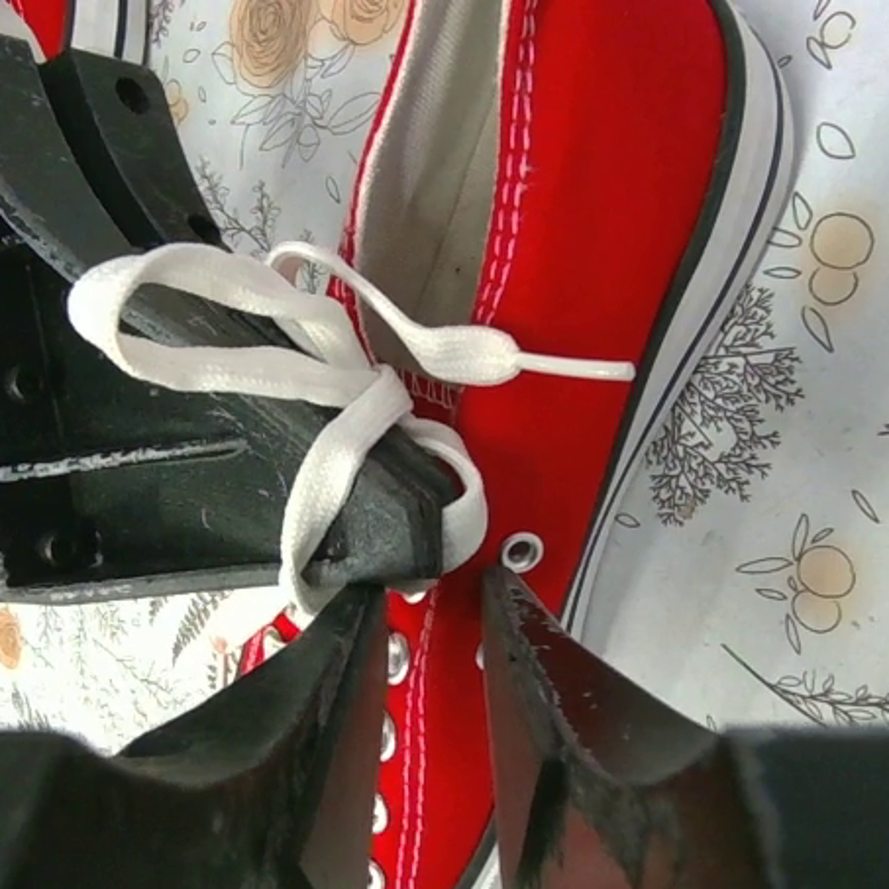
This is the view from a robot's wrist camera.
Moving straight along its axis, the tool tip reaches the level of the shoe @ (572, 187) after 0.032 m.
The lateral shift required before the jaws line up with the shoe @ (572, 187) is 0.021 m to the right.
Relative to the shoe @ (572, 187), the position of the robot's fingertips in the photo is lower.
